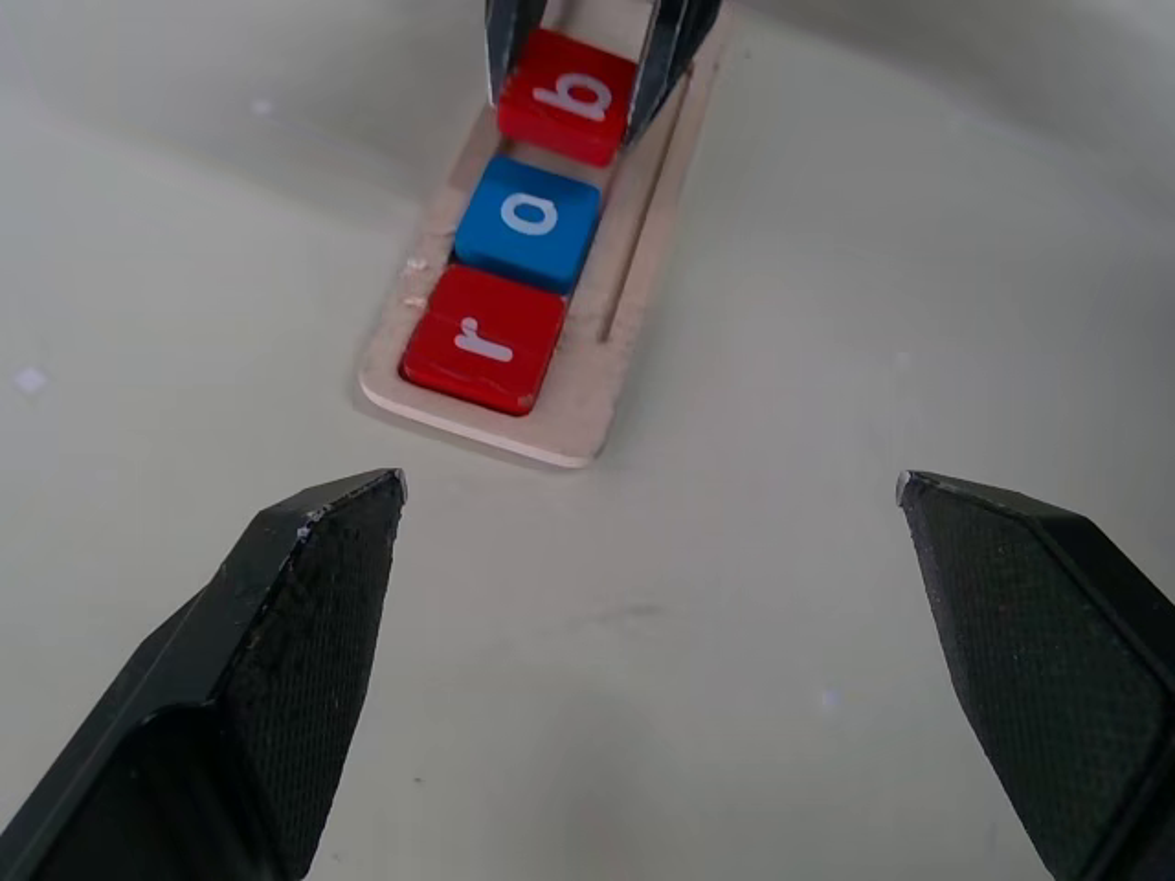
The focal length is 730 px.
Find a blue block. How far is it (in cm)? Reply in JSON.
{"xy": [527, 224], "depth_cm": 17.4}
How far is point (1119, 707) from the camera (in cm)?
6.1
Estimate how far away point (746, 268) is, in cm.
18.9
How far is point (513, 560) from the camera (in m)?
0.152
